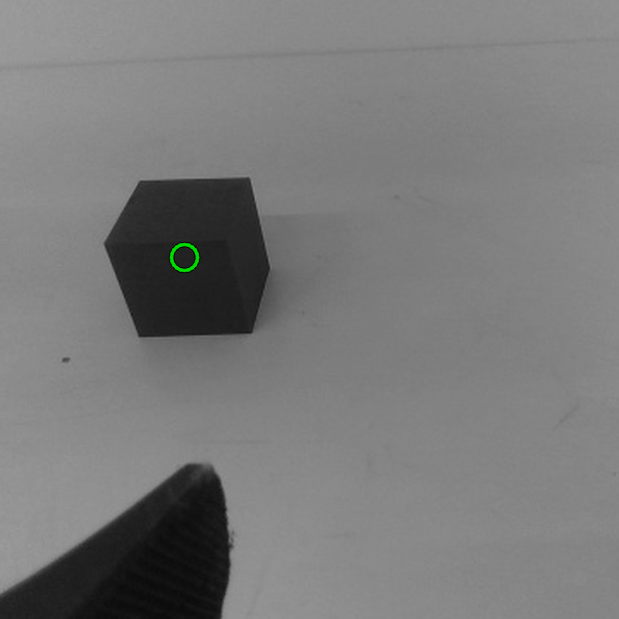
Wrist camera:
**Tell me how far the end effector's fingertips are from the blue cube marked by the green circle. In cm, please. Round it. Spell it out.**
Twenty-three centimetres

